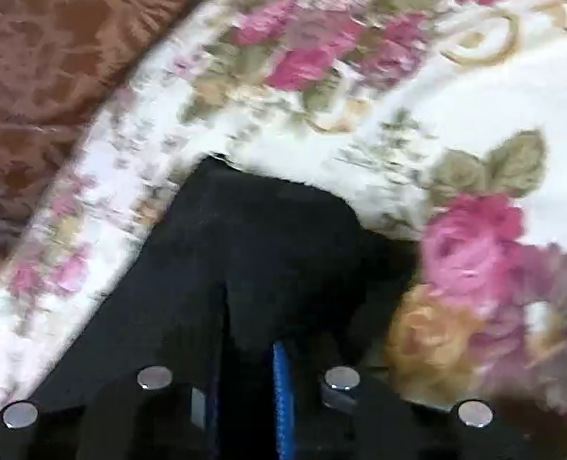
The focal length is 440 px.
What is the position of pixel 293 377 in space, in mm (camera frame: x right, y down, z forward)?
(2, 31, 87)

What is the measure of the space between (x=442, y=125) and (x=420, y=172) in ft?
0.066

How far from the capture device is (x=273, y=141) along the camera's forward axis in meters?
0.221

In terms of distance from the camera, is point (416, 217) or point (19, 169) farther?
point (19, 169)

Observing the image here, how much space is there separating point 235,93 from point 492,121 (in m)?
0.185

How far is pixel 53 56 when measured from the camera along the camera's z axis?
39.6 cm

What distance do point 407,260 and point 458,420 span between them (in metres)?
0.065

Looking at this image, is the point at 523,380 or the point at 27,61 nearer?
the point at 523,380

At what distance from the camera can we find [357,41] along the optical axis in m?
0.209

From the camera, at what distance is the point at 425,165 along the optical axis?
14.2cm

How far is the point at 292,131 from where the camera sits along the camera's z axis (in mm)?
214

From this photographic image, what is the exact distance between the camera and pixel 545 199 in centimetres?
10.4

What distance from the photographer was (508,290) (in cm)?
10.2

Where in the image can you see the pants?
(262,239)

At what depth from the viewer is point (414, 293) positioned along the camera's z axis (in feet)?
0.403

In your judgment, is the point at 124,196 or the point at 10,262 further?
the point at 10,262

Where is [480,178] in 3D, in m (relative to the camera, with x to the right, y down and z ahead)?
(0.061, -0.014, 0.123)

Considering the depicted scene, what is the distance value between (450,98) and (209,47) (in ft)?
0.814
